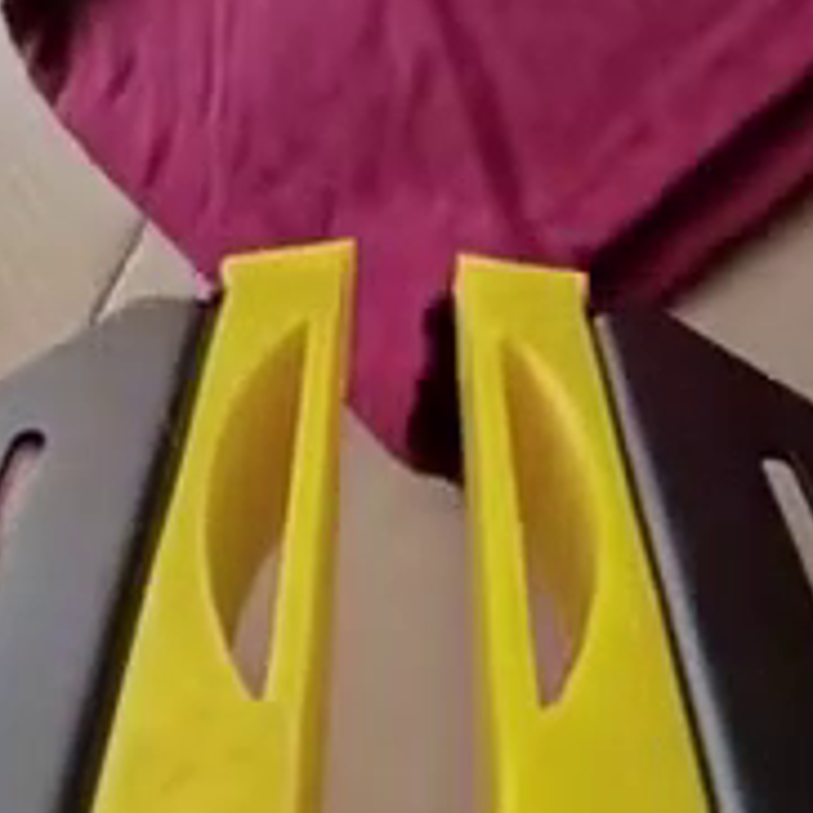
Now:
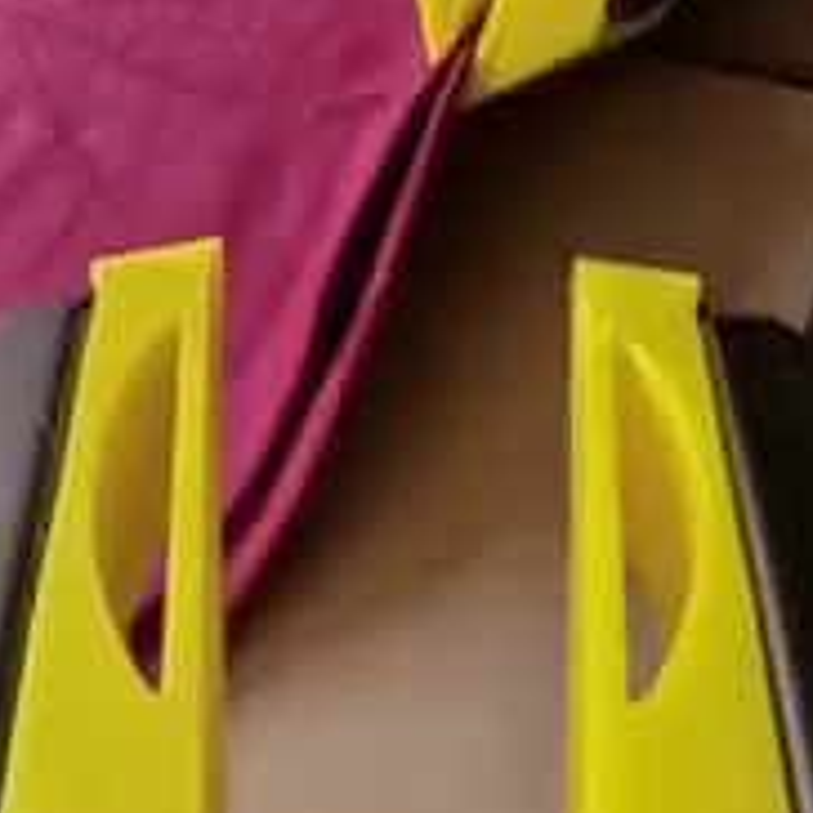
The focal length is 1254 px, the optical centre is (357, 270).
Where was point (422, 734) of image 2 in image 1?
out of view
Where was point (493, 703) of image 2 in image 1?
out of view
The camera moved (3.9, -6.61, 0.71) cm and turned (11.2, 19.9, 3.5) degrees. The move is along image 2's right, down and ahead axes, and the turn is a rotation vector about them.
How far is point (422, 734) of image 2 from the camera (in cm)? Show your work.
Match in image 1: out of view, so can't triangulate
Estimated depth ≈ 30.8 cm
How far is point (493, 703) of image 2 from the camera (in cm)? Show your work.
Match in image 1: out of view, so can't triangulate
Estimated depth ≈ 30.2 cm
